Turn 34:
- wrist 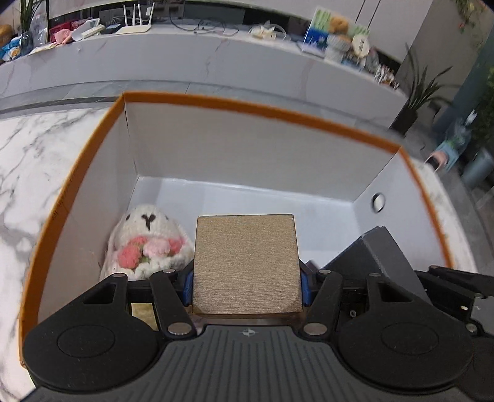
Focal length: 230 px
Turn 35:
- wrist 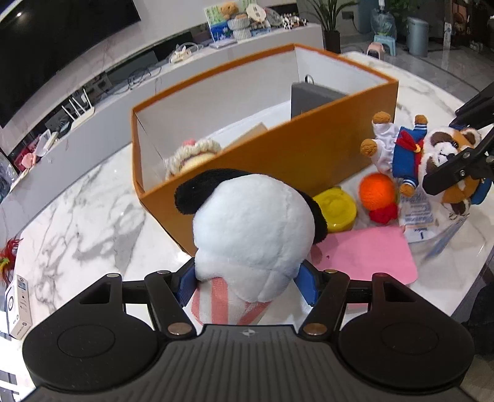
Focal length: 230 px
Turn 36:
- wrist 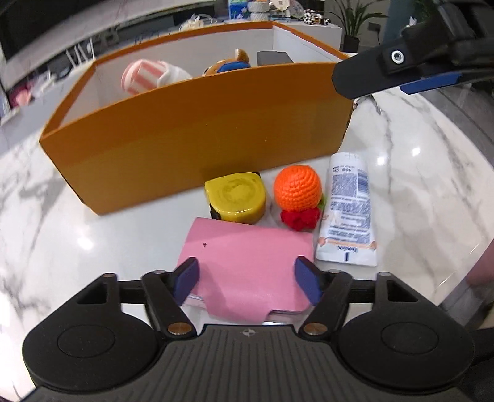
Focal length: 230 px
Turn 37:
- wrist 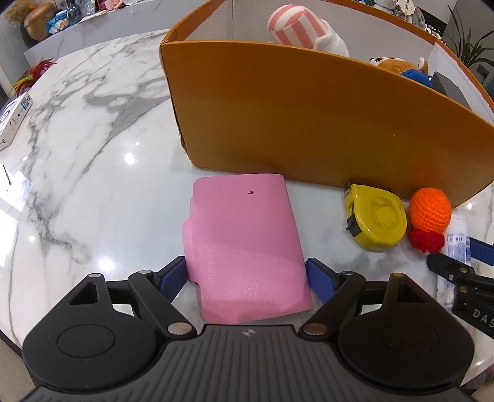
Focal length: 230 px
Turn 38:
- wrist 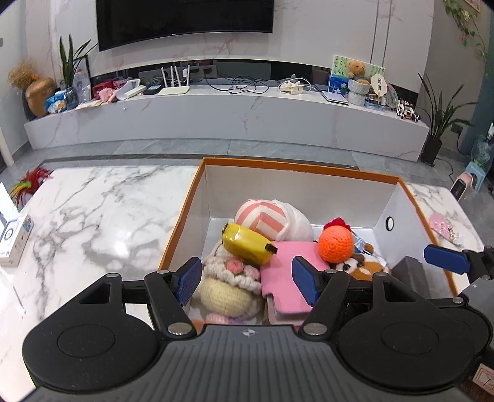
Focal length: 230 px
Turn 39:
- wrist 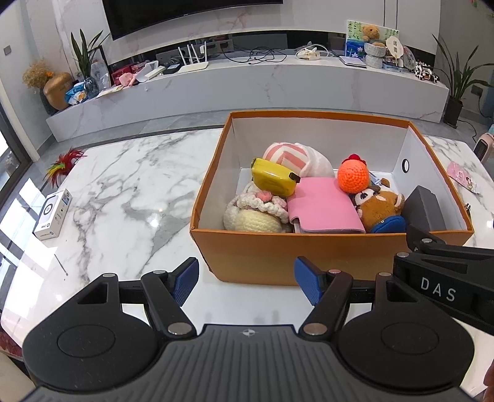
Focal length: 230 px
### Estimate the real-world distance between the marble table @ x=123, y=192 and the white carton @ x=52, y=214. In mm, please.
185 millimetres

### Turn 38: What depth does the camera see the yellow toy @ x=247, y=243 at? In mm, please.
218 millimetres

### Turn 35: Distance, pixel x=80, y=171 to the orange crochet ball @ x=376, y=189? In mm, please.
1670 millimetres

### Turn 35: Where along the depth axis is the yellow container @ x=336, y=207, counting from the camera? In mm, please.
229 millimetres

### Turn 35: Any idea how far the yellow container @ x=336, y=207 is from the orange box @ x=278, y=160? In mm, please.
85 millimetres

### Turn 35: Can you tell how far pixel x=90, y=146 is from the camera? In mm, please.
1193 millimetres

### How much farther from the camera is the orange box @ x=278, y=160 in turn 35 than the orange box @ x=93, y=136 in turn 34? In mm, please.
65 millimetres

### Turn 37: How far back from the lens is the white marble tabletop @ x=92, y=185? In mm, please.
181 millimetres

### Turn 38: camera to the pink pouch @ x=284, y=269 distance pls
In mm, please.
233 millimetres

